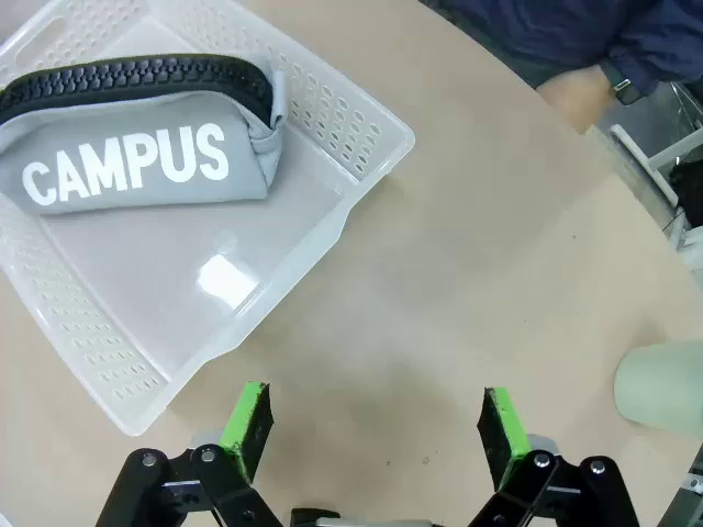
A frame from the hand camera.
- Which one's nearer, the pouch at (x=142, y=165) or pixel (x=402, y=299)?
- The pouch at (x=142, y=165).
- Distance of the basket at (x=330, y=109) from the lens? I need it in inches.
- 8.9 inches.
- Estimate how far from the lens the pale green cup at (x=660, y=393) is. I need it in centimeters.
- 21.7 centimeters.
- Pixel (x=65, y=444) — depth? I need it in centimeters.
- 21.6 centimeters.
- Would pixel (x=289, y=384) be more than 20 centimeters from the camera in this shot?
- Yes.
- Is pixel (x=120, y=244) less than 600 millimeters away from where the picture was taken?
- Yes.
